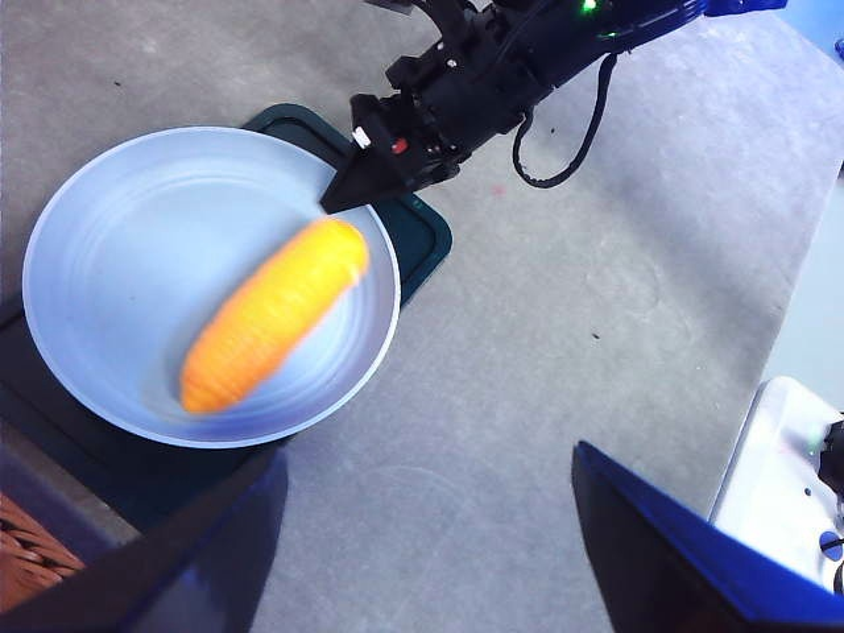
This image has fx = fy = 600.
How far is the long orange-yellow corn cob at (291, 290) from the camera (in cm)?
34.6
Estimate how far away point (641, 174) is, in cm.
52.5
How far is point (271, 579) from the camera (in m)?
0.316
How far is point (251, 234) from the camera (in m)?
0.382
